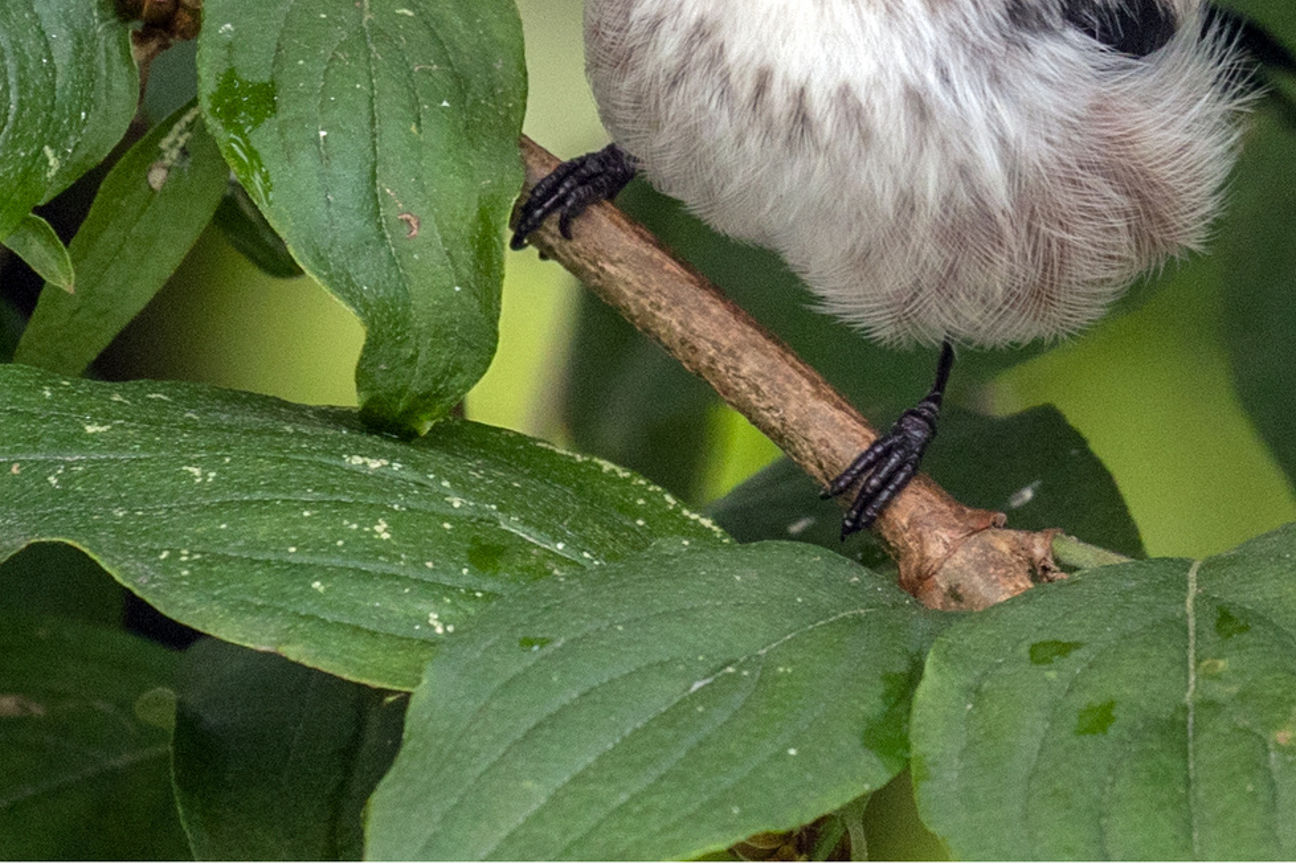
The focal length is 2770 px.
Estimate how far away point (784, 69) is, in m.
0.22
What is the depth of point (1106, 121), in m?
0.23
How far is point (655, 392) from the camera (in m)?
0.26
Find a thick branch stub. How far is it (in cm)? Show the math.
Position in the image: (788, 402)
Opposite edges: (522, 158), (1016, 594)
Size in pixels = sqrt((1016 - 522)^2 + (594 - 158)^2) = 659 px
Physical size ≈ 4.7 cm
Depth = focal length * physical size / size in pixels = 2770 * 4.7 / 659 = 19.8 cm
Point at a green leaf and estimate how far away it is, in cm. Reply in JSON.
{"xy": [241, 510], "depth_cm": 17.3}
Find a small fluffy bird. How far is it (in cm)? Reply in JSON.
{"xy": [927, 9], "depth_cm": 22.4}
